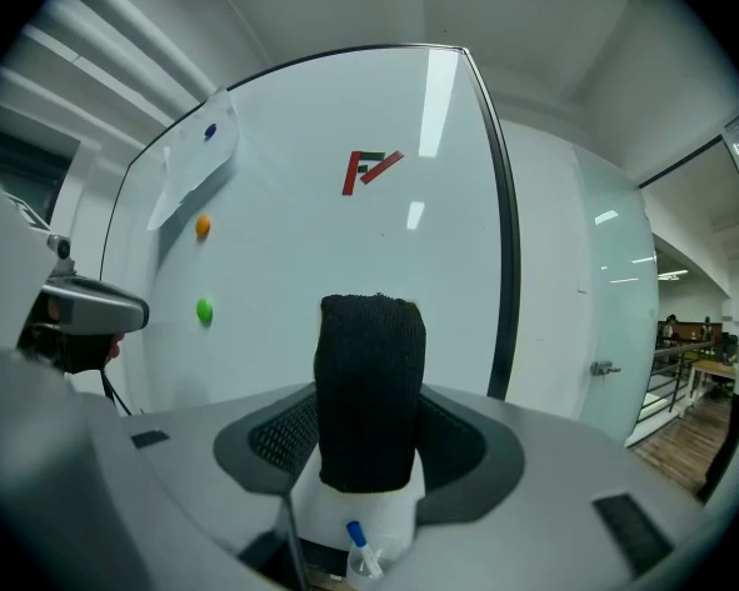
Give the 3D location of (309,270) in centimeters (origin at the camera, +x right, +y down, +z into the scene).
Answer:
(-5.9, -2.4, 17.8)

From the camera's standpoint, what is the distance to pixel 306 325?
17.6 centimetres

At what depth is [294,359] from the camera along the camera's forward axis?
17.7 cm

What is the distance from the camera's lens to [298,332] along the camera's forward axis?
178 mm

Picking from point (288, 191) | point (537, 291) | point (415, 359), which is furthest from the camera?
point (288, 191)

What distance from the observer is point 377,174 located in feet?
0.563

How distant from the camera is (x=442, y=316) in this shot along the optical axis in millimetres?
158

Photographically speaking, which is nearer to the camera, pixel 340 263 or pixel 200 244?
pixel 340 263

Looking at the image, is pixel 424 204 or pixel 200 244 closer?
pixel 424 204

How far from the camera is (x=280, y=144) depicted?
19.3 centimetres

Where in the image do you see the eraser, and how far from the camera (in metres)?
[369, 390], 0.082 metres

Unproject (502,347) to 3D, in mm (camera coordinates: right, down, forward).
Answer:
(120, 48, 149)

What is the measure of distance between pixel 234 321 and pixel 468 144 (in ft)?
1.087

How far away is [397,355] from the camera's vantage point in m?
0.081

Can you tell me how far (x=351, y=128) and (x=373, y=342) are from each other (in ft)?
0.792

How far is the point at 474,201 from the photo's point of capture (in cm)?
15.6

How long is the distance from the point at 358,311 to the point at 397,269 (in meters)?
0.087

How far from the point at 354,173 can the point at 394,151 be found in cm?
4.9
